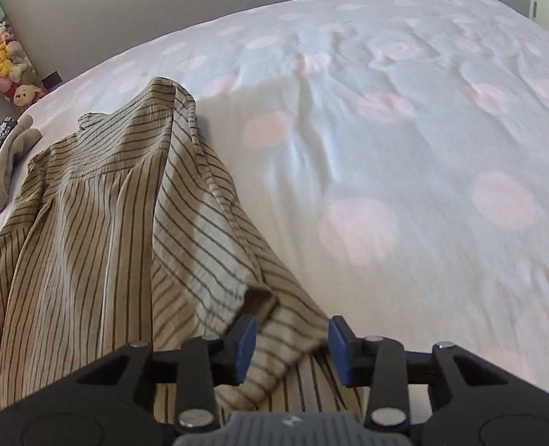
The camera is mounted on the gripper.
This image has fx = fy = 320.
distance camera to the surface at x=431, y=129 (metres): 0.344
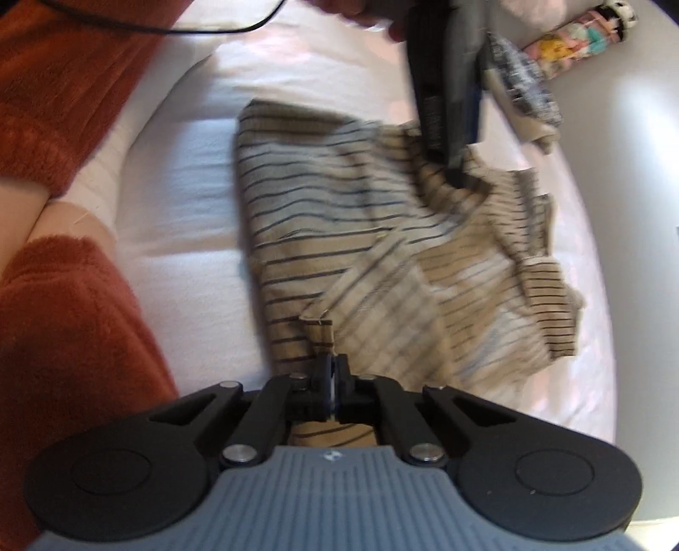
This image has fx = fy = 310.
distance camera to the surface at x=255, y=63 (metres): 0.249
